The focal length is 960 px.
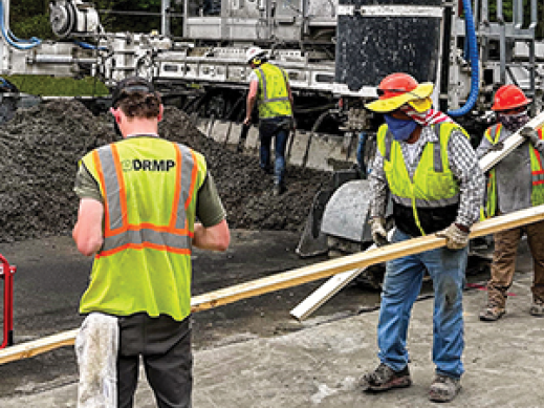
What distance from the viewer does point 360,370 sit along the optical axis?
6227 mm

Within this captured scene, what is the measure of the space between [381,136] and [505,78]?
4.54 metres

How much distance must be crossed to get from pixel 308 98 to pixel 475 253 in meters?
4.21

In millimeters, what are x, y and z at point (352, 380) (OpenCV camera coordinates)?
(489, 1083, 6041)

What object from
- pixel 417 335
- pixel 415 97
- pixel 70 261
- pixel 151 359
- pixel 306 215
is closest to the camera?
pixel 151 359

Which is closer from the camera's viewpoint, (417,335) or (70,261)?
(417,335)

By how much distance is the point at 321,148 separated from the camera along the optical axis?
452 inches

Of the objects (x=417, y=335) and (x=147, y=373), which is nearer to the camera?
(x=147, y=373)

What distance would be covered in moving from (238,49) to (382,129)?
689 centimetres

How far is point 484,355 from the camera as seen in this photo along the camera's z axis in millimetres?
6700

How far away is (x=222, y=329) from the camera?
7.15m

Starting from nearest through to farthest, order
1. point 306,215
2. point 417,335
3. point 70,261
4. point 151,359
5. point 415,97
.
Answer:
point 151,359
point 415,97
point 417,335
point 70,261
point 306,215

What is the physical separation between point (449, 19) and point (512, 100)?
872 mm

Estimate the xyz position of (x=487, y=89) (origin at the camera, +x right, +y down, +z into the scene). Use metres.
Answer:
(2.15, -1.15, 9.83)

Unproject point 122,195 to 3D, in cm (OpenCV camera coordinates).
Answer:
(-57, -3, 359)

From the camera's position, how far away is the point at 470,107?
28.7 ft

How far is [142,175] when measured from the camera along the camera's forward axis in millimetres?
3602

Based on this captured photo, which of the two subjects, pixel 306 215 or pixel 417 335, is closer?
pixel 417 335

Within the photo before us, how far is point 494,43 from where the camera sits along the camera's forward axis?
34.1 ft

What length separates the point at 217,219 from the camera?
3811mm

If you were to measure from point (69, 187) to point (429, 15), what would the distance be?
17.5 feet

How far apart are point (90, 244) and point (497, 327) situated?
4621 mm

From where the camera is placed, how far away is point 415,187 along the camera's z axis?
18.9ft
